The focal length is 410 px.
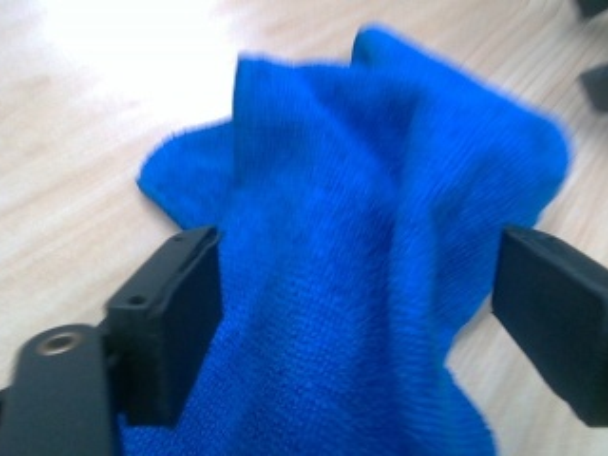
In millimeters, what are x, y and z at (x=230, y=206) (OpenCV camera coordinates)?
(-28, -8, 158)

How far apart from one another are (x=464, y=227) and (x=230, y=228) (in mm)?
78

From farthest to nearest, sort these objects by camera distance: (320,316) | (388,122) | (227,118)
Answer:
(227,118) → (388,122) → (320,316)

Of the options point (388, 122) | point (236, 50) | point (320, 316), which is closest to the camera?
point (320, 316)

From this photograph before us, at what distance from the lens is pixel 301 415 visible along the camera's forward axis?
0.094 m

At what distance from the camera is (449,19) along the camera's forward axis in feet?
0.833

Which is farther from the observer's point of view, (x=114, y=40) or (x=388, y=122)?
(x=114, y=40)

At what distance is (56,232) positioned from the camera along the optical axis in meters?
0.161

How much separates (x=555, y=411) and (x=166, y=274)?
0.404 ft

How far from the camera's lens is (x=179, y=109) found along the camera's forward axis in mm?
204

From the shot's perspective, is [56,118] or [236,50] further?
[236,50]

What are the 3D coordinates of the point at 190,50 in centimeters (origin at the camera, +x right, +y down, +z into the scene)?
(-6.4, -10.0, 23.3)

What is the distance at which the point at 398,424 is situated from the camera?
3.65 inches

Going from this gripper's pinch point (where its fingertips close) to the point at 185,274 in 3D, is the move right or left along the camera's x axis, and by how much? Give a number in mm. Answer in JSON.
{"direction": "left", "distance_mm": 34}

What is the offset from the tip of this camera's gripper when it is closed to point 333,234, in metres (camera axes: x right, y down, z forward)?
(-0.003, -0.005, 0.023)

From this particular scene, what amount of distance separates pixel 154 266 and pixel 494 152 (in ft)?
0.344

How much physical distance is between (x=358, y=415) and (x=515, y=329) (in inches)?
1.58

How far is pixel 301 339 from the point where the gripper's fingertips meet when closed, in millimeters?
26

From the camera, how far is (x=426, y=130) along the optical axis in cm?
13.3

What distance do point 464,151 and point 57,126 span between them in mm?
182

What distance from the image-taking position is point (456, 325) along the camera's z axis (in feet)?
0.419

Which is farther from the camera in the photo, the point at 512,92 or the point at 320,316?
the point at 512,92

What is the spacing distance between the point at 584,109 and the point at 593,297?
184mm

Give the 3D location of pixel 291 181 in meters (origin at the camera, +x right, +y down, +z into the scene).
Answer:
(-0.004, -0.017, 0.150)

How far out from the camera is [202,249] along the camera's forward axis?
0.090m

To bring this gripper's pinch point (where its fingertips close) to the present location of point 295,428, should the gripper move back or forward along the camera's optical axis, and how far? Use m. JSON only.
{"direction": "back", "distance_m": 0.020}

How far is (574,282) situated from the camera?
71mm
